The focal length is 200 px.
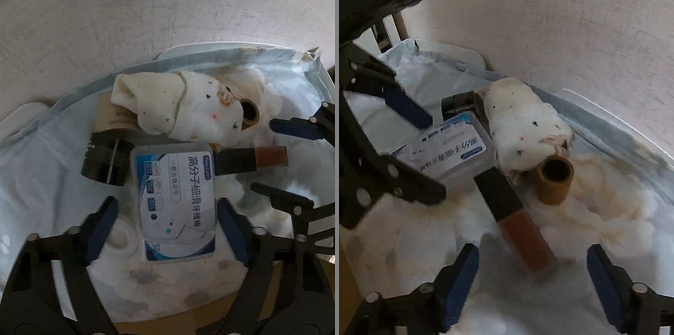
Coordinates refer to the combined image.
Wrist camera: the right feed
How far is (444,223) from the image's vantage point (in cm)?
14.3

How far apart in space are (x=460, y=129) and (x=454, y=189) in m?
0.050

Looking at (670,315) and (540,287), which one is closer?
(670,315)

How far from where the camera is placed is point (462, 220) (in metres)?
0.142

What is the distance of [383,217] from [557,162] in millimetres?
157

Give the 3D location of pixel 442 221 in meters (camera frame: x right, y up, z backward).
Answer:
(-0.049, -0.039, -0.144)

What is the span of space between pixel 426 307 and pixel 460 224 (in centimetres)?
8.3

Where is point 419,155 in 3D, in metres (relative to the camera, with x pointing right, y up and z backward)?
(-0.073, 0.012, -0.157)

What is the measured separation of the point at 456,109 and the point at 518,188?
9.2 cm

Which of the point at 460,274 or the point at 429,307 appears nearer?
the point at 429,307

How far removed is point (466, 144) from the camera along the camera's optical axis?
0.155 m

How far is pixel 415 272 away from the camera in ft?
0.416

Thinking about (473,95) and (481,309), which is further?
(473,95)

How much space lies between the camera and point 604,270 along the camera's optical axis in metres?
0.076

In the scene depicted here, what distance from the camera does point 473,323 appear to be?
100 mm

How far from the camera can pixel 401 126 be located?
0.680ft

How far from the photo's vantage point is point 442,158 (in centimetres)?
15.3
